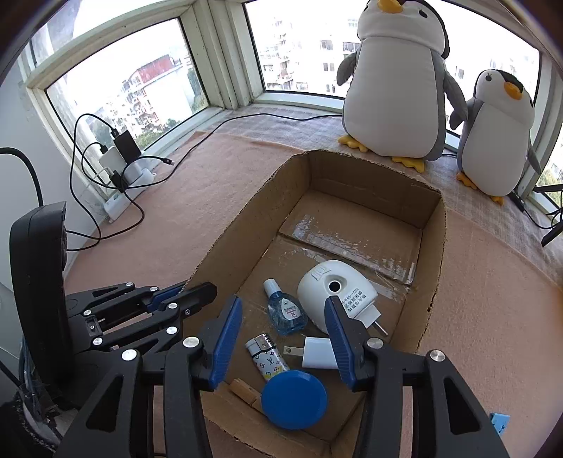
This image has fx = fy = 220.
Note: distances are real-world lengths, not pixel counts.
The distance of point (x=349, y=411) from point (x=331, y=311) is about 11 cm.
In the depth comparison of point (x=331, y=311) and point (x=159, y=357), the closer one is point (x=159, y=357).
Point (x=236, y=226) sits 19 cm from the camera.
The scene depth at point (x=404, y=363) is 6 cm.
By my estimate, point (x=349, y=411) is 14 cm from the camera.
